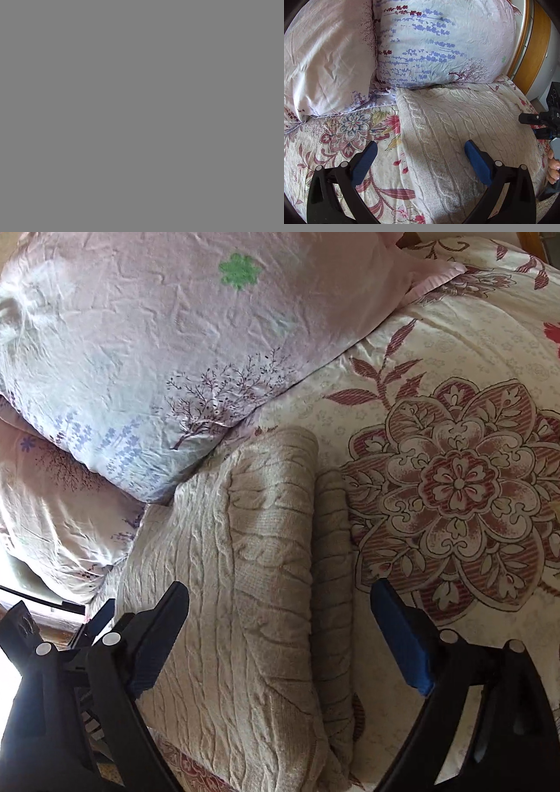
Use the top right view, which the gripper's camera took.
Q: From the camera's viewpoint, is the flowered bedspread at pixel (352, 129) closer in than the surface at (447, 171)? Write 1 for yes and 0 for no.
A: 0
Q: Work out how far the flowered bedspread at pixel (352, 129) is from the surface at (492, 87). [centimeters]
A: 40.2 cm
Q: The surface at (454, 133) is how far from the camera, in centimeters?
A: 11.5 cm
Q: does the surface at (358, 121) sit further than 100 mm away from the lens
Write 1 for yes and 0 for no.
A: 1
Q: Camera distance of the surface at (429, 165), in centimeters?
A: 8.9 cm
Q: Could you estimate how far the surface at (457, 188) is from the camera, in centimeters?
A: 7.1 cm
